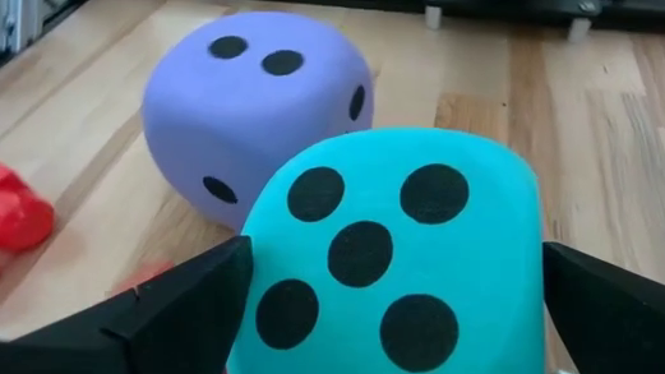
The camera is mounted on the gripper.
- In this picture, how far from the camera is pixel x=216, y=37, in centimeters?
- Somewhere near 18.2cm.
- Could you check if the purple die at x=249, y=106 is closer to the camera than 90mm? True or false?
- False.
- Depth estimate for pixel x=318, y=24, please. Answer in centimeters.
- I'd say 18.4cm.
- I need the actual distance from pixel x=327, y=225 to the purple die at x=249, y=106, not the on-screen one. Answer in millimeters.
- Close to 71mm.
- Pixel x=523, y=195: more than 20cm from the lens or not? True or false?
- False.
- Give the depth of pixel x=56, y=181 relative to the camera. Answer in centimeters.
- Around 24.5cm.
